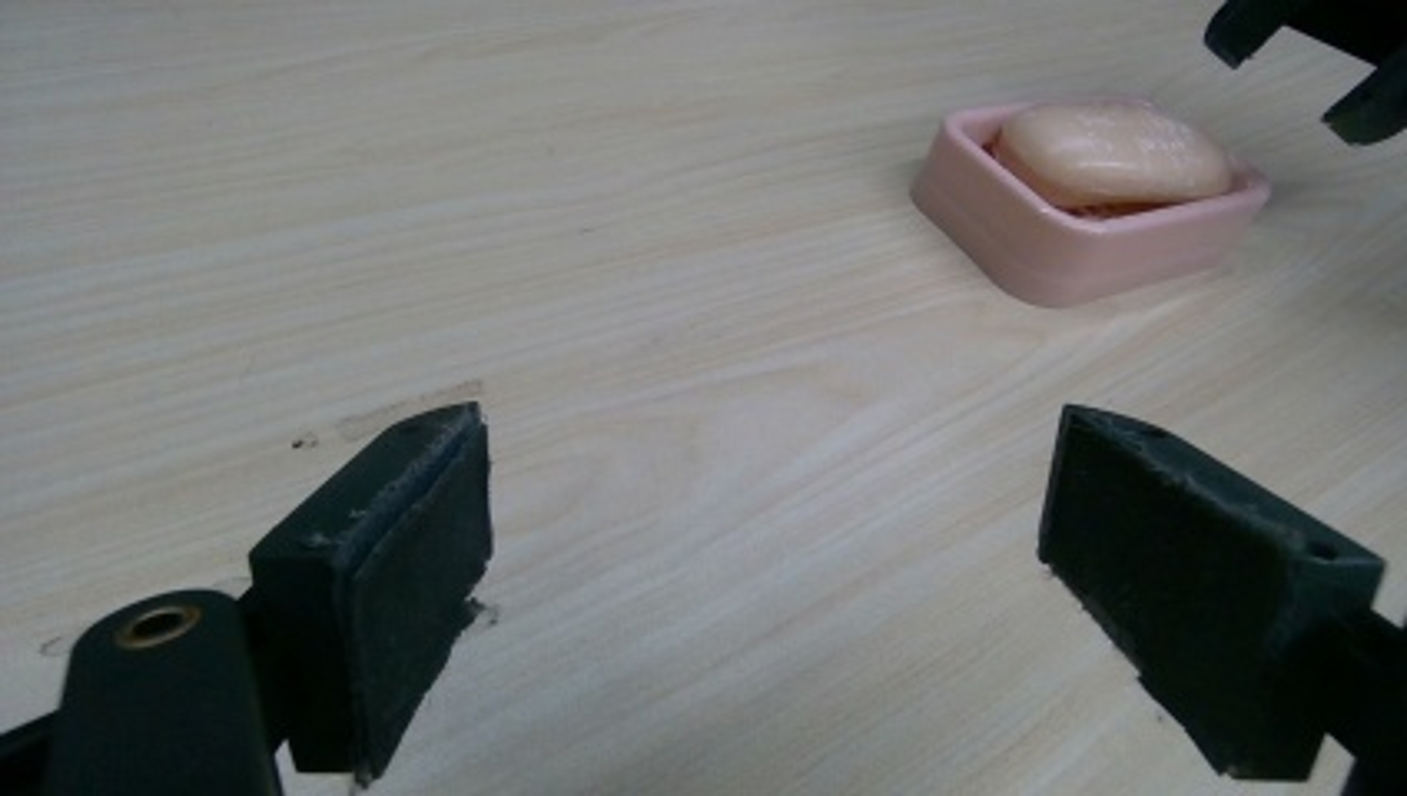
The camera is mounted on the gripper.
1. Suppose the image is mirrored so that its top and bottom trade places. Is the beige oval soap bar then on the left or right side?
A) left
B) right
B
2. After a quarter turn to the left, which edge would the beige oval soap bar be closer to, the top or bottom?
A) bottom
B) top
B
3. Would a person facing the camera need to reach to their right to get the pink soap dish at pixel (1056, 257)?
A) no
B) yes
A
